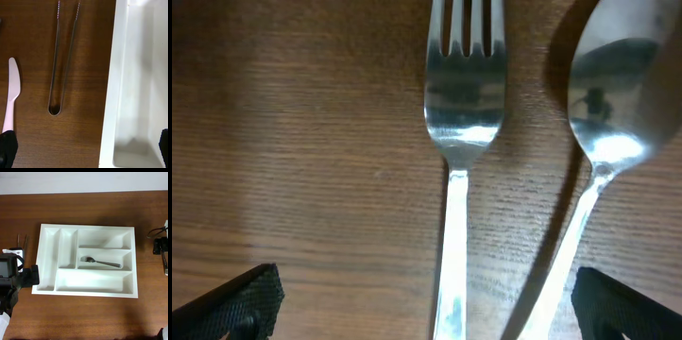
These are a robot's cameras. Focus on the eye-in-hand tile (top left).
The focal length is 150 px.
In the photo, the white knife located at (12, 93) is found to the left of the gripper.
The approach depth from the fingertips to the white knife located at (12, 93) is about 16.6 centimeters.
